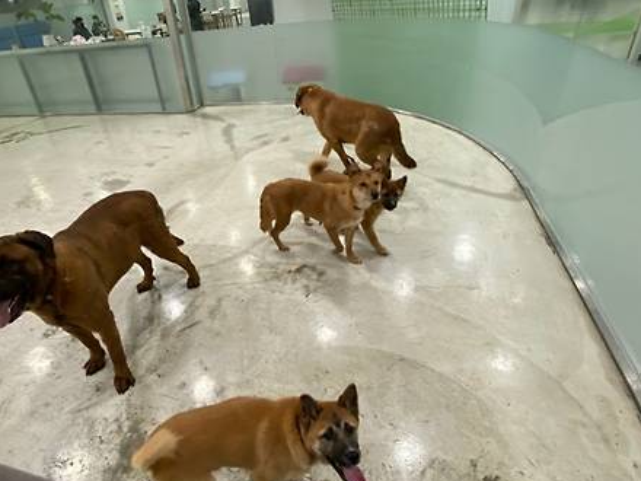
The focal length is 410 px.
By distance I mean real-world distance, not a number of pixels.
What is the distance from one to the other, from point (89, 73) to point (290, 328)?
651 centimetres

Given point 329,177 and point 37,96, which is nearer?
point 329,177

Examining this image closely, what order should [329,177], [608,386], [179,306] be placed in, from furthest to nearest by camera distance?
[329,177]
[179,306]
[608,386]

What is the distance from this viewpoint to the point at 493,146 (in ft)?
14.7

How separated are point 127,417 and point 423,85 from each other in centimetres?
493

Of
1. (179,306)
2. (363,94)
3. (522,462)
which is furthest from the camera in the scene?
(363,94)

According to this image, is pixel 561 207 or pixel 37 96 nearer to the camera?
pixel 561 207

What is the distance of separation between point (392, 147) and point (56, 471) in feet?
10.5

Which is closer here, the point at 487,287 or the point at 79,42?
the point at 487,287

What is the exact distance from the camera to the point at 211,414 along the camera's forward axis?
4.48 feet

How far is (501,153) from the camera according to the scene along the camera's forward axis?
14.1 feet

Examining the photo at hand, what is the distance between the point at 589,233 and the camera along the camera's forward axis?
2722 millimetres

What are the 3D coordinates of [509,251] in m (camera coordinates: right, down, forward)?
(1.27, 0.07, 3.02)

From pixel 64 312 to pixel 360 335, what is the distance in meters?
1.51

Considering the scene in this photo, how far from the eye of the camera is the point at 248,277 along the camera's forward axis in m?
2.77

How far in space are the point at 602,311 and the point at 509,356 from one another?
0.65m

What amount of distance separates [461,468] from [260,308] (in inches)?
51.4

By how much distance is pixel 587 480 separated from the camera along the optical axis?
176 cm

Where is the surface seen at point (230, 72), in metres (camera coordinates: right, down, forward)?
(-1.48, -2.72, 6.35)

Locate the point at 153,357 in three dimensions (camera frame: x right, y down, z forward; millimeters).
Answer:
(-941, 652, 2174)

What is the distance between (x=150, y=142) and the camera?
5248 millimetres

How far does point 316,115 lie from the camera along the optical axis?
3886 millimetres

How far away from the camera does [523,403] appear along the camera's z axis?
2.03 meters
